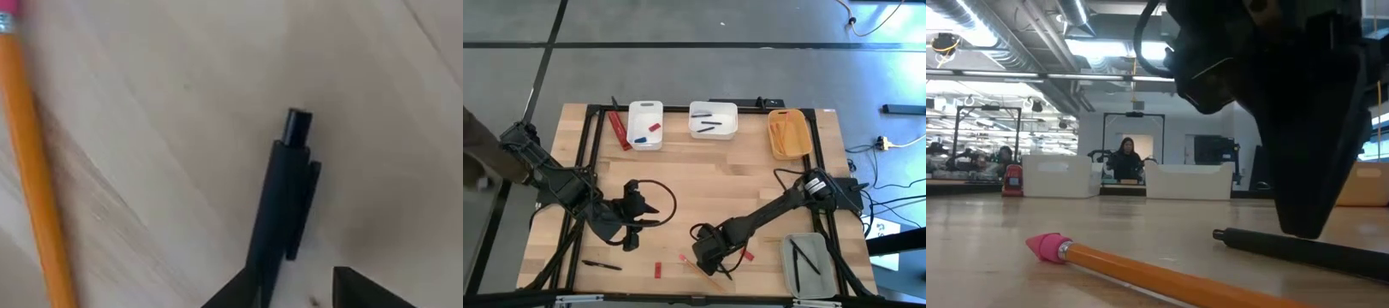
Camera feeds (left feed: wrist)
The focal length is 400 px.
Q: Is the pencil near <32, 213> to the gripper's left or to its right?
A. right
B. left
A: B. left
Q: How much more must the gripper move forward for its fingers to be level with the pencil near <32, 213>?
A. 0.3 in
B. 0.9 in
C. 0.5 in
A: B. 0.9 in
